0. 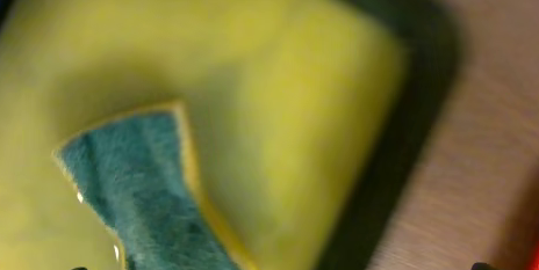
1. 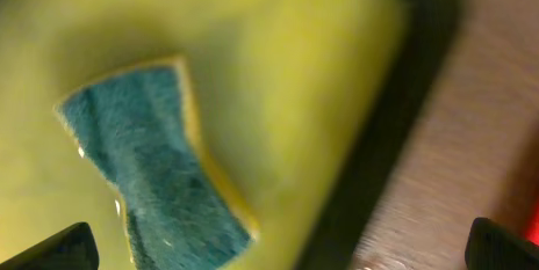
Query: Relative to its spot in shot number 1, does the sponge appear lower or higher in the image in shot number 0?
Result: lower
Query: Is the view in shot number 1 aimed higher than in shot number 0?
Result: no
